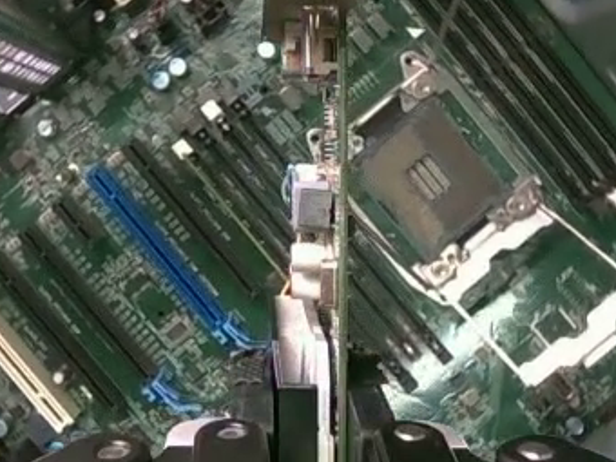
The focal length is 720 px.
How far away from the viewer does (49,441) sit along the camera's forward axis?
0.327 meters

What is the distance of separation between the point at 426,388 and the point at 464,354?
24mm

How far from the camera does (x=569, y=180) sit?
331 millimetres

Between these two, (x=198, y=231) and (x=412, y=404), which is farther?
(x=412, y=404)

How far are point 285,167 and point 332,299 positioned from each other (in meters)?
0.177

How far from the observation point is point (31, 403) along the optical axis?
32.9cm

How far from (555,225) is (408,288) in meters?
0.074

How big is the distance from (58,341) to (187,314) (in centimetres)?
5.8

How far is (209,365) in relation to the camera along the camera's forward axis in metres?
0.333

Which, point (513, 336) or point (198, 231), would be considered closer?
point (198, 231)

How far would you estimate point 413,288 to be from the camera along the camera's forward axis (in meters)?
0.335

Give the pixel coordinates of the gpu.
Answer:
(312,270)

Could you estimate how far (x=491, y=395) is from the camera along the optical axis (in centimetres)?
34.3

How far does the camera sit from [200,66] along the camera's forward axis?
0.319 m

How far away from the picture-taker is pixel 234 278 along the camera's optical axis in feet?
1.053

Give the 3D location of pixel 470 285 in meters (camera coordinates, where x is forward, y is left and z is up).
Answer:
(0.324, -0.071, -0.024)

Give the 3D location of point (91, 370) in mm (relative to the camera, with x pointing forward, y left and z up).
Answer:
(327, 99, -64)
